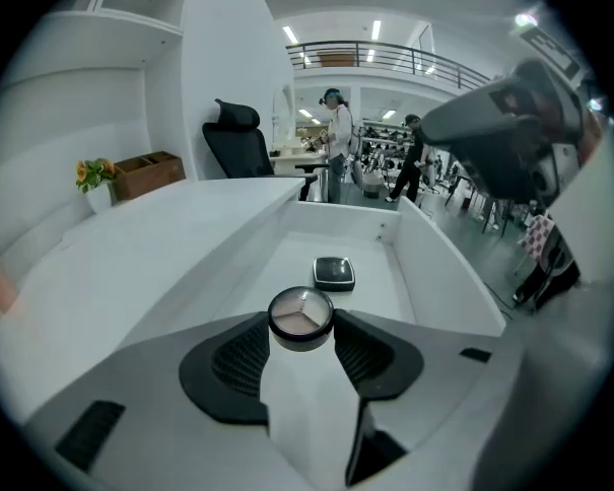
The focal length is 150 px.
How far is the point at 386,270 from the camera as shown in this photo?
0.884 feet

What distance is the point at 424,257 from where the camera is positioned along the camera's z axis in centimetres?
19.3

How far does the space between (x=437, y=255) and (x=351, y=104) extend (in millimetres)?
4393

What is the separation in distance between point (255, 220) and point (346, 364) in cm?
15.4

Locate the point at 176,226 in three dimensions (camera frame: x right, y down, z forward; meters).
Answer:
(-0.151, -0.021, 0.142)

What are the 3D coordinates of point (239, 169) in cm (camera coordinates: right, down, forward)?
(-35.6, -39.8, 70.9)

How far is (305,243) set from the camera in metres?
0.343

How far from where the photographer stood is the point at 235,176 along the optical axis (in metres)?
0.689

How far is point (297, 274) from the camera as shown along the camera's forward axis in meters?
0.264

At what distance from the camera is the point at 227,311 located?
0.641ft

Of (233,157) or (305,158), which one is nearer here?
(233,157)

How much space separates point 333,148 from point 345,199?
42.84 inches

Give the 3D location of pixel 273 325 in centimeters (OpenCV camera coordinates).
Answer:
(-2.2, 5.2, 9.2)

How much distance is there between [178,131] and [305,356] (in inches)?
25.22

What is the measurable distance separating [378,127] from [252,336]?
477.3 centimetres

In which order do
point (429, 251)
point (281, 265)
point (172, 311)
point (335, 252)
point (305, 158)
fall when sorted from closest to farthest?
1. point (172, 311)
2. point (429, 251)
3. point (281, 265)
4. point (335, 252)
5. point (305, 158)

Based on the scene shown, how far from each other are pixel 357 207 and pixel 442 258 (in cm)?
20.7

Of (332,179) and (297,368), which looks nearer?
(297,368)

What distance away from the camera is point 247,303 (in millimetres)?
211

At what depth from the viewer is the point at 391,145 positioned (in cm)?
315.2

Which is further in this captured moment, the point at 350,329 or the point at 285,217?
the point at 285,217

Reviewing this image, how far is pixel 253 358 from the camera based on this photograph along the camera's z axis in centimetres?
7.6

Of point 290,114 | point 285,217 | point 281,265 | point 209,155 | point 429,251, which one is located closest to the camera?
point 429,251
